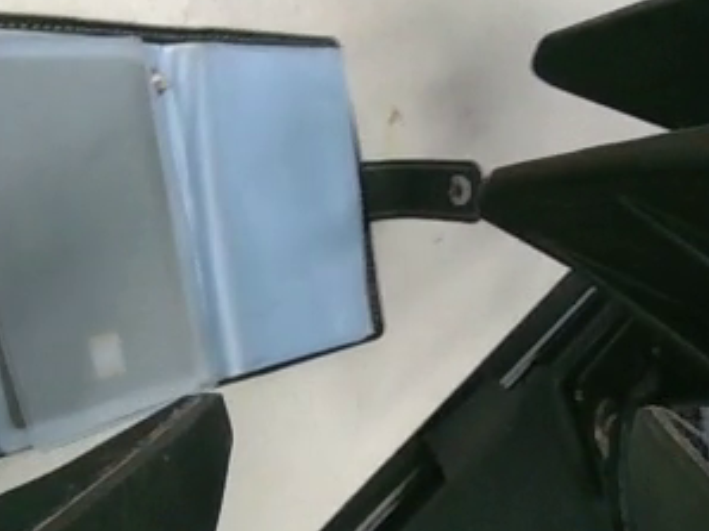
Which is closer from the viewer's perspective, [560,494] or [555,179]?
[555,179]

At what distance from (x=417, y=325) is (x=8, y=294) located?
16.4cm

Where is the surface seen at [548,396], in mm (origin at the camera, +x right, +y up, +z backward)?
(89, -60, -419)

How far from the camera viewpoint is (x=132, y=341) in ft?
0.814

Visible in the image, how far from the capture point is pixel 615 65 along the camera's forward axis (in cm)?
28.8

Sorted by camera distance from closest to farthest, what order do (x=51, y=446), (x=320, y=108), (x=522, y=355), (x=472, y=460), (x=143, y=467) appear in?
1. (x=143, y=467)
2. (x=51, y=446)
3. (x=320, y=108)
4. (x=472, y=460)
5. (x=522, y=355)

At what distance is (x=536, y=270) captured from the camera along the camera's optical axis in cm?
41.8

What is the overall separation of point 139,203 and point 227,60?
0.177 feet

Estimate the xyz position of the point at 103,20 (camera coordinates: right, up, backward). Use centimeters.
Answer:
(-6.6, 6.5, -26.1)

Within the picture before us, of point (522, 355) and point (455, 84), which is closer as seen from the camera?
point (455, 84)

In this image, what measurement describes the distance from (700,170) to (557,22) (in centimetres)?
25.8

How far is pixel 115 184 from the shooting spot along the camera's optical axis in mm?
249

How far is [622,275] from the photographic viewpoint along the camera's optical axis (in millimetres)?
228

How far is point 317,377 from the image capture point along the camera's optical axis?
31.2cm

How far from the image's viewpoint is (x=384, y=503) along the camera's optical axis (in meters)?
0.340

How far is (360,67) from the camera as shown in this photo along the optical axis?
33.7 centimetres

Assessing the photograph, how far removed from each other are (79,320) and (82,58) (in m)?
0.067

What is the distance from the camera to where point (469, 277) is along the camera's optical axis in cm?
37.9

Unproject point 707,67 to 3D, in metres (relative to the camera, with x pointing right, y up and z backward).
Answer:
(0.108, 0.061, -0.279)

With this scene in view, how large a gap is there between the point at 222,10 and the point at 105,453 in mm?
201

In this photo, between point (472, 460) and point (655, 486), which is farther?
point (472, 460)

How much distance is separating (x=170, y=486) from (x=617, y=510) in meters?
0.372

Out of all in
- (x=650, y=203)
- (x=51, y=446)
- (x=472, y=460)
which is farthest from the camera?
(x=472, y=460)
